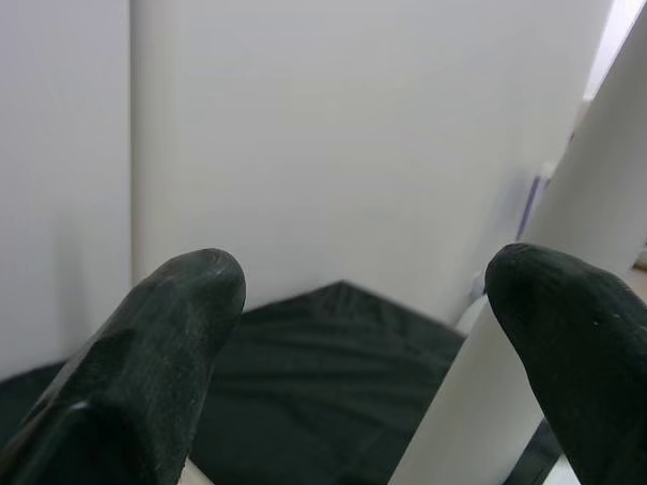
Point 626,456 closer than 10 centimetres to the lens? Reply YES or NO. YES.
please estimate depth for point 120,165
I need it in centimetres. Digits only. 47.9
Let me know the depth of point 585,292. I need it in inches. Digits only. 2.8
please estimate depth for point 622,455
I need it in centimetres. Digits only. 6.1
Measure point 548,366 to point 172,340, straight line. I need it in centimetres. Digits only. 6.5
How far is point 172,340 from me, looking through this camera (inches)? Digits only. 2.6
